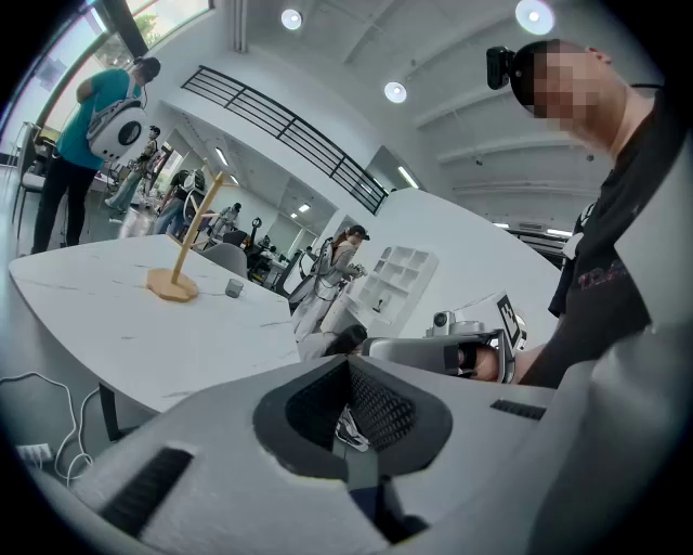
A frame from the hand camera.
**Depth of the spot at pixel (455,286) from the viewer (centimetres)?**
188.1

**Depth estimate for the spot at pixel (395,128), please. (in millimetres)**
3284

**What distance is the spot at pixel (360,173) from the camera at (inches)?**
149.1

